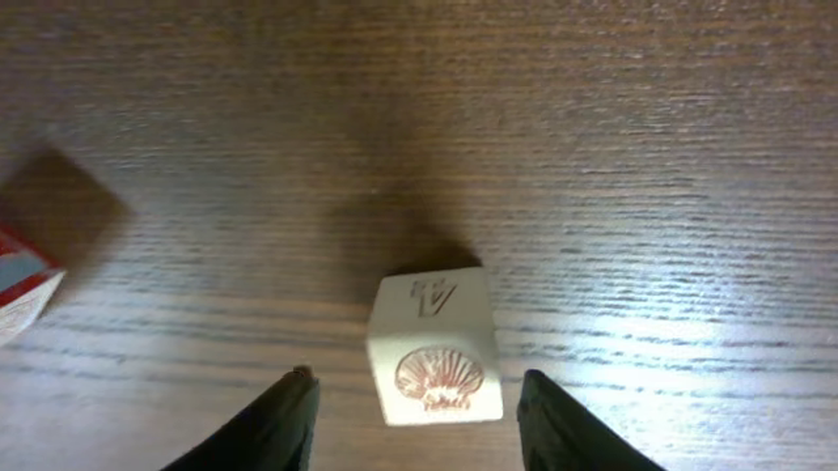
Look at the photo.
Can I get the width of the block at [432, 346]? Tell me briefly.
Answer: Side to side, the width of the block at [432, 346] is about 3.0 centimetres.
